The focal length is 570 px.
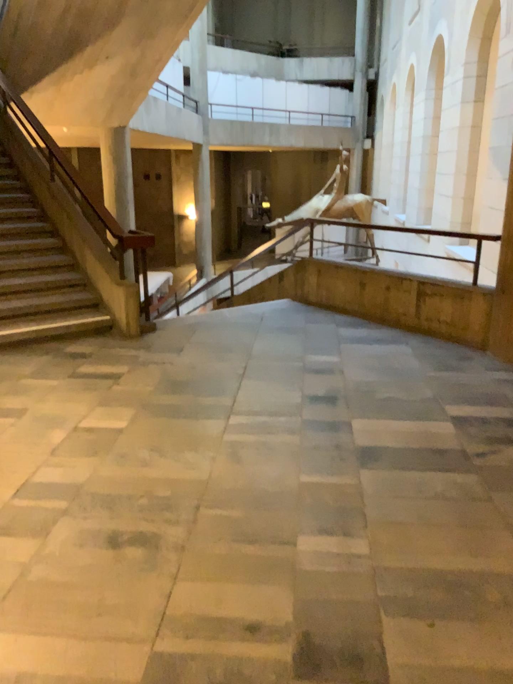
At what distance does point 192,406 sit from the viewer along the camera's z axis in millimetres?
3740

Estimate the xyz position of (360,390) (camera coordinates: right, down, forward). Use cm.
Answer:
(73, 39, 397)

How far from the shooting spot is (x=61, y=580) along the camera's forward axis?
2166mm

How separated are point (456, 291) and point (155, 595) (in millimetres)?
3839

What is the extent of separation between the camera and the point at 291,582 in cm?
214

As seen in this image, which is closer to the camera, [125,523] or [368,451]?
[125,523]

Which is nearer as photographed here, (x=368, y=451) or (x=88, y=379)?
(x=368, y=451)

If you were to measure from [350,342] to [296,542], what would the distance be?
2728 mm

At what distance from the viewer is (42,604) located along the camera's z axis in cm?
205

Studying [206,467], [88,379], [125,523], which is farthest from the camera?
[88,379]

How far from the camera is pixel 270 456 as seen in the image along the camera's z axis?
10.1 feet

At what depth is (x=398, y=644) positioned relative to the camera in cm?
188

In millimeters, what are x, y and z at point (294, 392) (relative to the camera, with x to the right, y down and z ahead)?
(265, 401, 3939)

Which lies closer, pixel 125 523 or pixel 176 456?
pixel 125 523

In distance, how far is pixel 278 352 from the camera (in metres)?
4.68

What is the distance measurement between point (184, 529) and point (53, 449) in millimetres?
1103

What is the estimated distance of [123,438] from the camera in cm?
330

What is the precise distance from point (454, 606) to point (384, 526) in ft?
1.61

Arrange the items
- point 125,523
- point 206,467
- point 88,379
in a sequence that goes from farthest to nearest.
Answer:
point 88,379
point 206,467
point 125,523

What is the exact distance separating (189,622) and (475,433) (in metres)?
2.09

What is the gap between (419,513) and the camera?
8.50 ft

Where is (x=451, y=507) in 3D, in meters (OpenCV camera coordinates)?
(0.90, 0.80, 2.64)

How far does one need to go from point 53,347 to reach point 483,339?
362 cm
